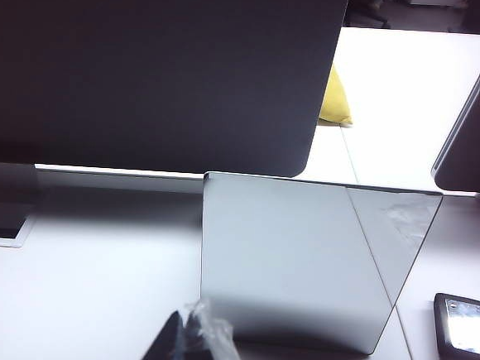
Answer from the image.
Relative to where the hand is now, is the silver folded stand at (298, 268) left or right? right
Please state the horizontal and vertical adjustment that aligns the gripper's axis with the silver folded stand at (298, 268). right: 7.9 centimeters; down: 18.6 centimeters
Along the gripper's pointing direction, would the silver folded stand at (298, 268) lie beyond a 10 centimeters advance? yes
